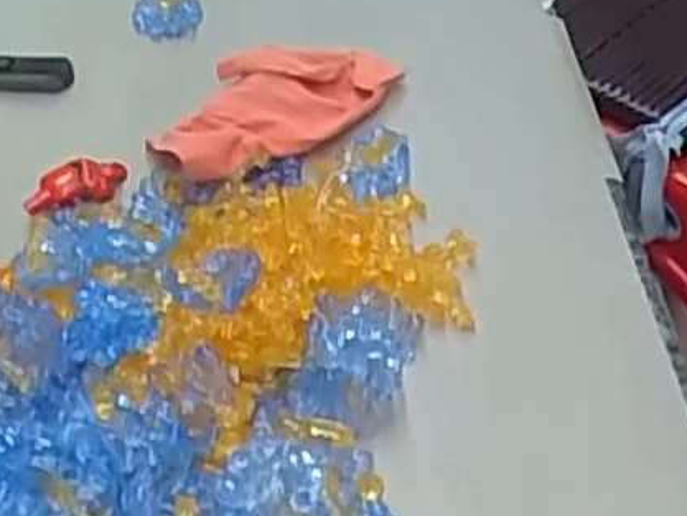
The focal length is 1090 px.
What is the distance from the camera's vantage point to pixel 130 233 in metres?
0.407

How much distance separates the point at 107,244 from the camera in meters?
0.409

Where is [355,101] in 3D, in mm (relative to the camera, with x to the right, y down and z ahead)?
(5, -67, 460)

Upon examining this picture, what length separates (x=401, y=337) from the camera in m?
0.371

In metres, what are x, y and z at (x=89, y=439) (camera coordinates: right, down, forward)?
(-0.074, 0.053, 0.323)

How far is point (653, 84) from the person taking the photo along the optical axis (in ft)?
2.537

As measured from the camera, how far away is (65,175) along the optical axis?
1.444 ft

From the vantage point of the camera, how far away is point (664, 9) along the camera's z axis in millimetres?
838

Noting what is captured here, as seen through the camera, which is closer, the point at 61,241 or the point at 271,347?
the point at 271,347

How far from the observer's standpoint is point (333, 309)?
373mm

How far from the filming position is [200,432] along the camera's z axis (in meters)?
0.345

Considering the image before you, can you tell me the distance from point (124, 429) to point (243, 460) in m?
0.039

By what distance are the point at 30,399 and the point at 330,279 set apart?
10.8 centimetres

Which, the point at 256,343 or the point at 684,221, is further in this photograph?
the point at 684,221

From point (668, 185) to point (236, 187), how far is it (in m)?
0.418

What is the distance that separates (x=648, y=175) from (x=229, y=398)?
0.491 meters

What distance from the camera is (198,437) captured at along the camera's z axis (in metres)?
0.345

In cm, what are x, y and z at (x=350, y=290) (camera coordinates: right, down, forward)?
(0.2, 1.1, 38.2)

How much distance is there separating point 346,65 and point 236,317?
0.148 metres

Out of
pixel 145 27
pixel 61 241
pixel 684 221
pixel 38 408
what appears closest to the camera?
pixel 38 408

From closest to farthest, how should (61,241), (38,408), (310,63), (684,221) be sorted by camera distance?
1. (38,408)
2. (61,241)
3. (310,63)
4. (684,221)

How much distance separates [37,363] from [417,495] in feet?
0.440

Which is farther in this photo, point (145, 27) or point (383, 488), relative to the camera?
point (145, 27)
